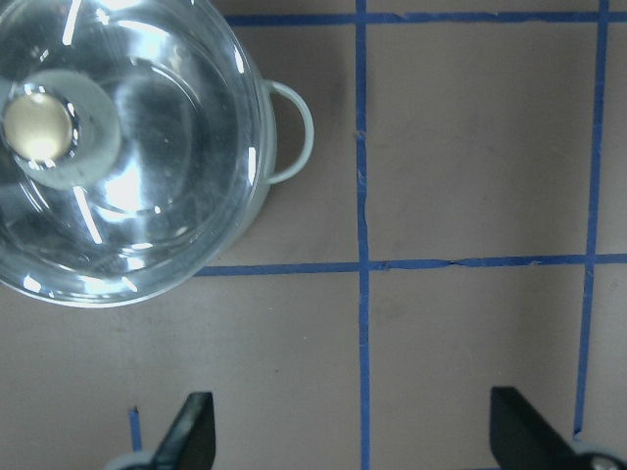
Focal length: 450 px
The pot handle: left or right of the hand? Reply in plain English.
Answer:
To reach the pot handle, the hand has to go left.
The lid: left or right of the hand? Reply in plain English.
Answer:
In the photo, the lid is found to the left of the gripper.
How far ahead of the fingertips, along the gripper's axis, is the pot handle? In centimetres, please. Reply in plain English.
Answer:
Along the gripper's pointing direction, the pot handle lies ahead of the fingertips by 17.0 cm.
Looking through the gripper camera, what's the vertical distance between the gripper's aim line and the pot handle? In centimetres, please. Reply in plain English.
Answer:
Viewed through the wrist-mounted camera, the pot handle is displaced vertically from the gripper's boresight by 14.6 cm up.
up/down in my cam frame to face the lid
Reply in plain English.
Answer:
In the gripper's camera frame, the direction toward the lid is up.
